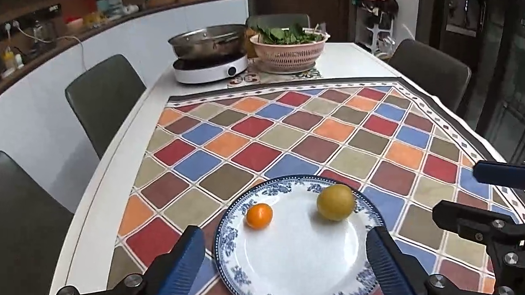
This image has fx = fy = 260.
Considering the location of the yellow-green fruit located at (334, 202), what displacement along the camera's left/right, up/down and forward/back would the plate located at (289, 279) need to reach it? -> Right: 56 millimeters, then up: 83 millimeters, then forward: 41 millimeters.
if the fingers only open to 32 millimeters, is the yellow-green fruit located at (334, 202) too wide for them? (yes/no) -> Yes.
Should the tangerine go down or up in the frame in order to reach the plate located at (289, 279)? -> Down.
